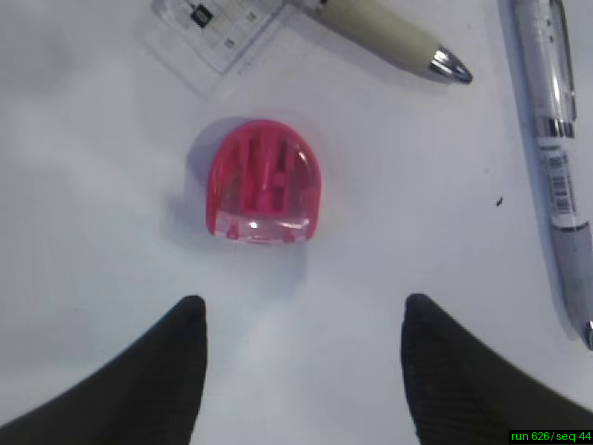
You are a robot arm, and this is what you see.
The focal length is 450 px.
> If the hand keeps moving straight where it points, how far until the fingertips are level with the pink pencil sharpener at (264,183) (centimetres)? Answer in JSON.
{"estimate_cm": 3.5}
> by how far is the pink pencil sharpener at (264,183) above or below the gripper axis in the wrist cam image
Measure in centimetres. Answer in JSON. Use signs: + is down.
{"down_cm": -2.8}
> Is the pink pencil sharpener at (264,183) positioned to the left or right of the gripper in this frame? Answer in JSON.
{"estimate": "left"}
